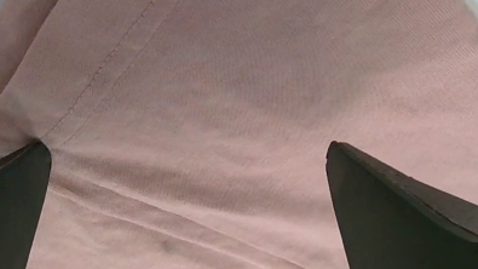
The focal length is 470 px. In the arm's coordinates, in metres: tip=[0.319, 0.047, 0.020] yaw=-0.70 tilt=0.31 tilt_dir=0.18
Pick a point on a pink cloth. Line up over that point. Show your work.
Pink cloth: pixel (237, 11)
Spot straight below the gripper: (176, 140)
Gap right in the picture: about 0.019 m
Gap up in the picture: about 0.042 m
Picture right, in the arm's axes = (cos(yaw), sin(yaw)) = (cos(-0.70), sin(-0.70)) = (0.765, -0.644)
Picture up, in the arm's axes = (-sin(yaw), cos(yaw)) = (0.644, 0.765)
Move = gap right * picture right + gap up * picture up = 0.019 * (0.765, -0.644) + 0.042 * (0.644, 0.765) = (0.042, 0.020) m
Target = tip + move = (0.319, 0.047) + (0.042, 0.020) = (0.361, 0.067) m
Length of the move = sqrt(0.042^2 + 0.020^2) = 0.047 m
Lined up before moving (within 0.02 m)? 0.047 >= 0.02, so no
